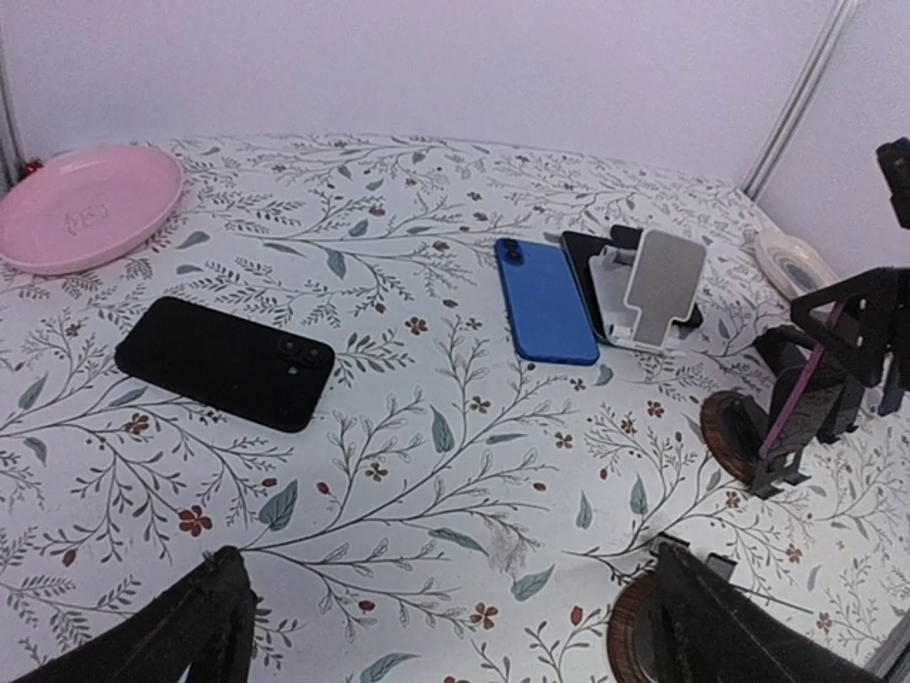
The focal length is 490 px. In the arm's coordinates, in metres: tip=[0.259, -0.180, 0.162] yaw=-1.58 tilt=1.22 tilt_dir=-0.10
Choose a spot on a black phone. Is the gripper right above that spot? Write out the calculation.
Black phone: at (579, 245)
Spot straight below the gripper: (377, 652)
Gap right in the picture ≈ 0.166 m
Gap up in the picture ≈ 0.363 m
Picture right, in the arm's axes = (cos(yaw), sin(yaw)) = (cos(-1.58), sin(-1.58)) = (-0.009, -1.000)
Picture up, in the arm's axes = (-sin(yaw), cos(yaw)) = (1.000, -0.009)
Move = gap right · picture right + gap up · picture up = 0.166 · (-0.009, -1.000) + 0.363 · (1.000, -0.009) = (0.362, -0.169) m
New position = tip + move = (0.259, -0.180) + (0.362, -0.169) = (0.621, -0.349) m
Distance to move = √(0.362² + (-0.169)²) = 0.400 m
Lined up (within 0.02 m)? 0.400 ≥ 0.02, so no
